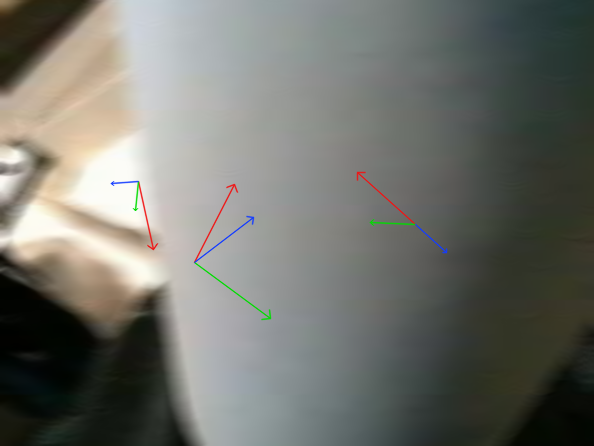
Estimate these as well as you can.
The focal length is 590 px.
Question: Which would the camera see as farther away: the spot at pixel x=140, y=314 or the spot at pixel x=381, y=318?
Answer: spot at pixel x=140, y=314

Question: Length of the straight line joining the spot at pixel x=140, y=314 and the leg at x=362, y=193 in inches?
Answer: 2.0

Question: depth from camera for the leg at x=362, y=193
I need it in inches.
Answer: 1.8

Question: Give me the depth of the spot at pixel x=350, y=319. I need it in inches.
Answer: 2.1

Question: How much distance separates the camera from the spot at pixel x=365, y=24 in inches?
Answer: 1.5

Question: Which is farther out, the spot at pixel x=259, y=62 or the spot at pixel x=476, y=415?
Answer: spot at pixel x=476, y=415

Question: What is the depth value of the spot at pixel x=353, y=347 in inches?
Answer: 2.1

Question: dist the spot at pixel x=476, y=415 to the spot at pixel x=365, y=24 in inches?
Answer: 1.7

